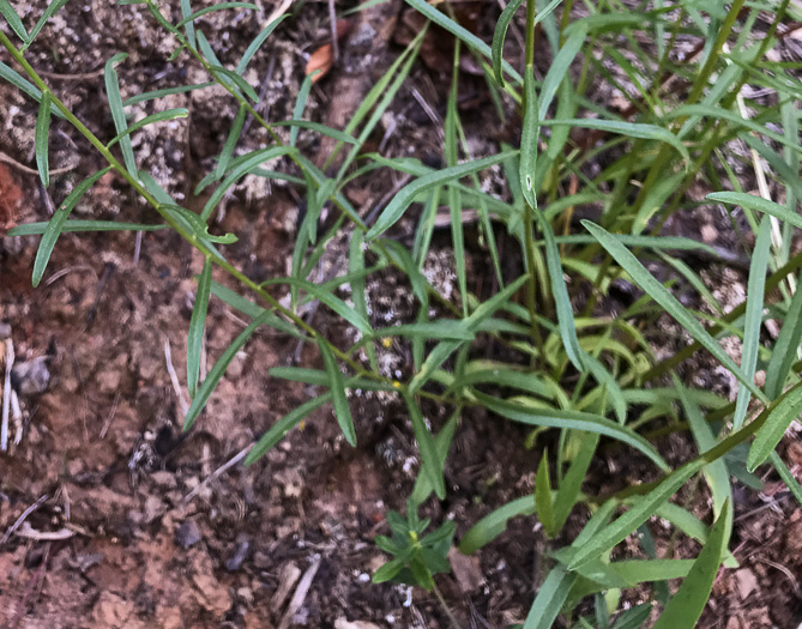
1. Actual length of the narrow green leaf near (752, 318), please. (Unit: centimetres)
4.5
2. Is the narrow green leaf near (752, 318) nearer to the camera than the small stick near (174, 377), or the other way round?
narrow green leaf
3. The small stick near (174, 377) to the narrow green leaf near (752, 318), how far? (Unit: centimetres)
15.5
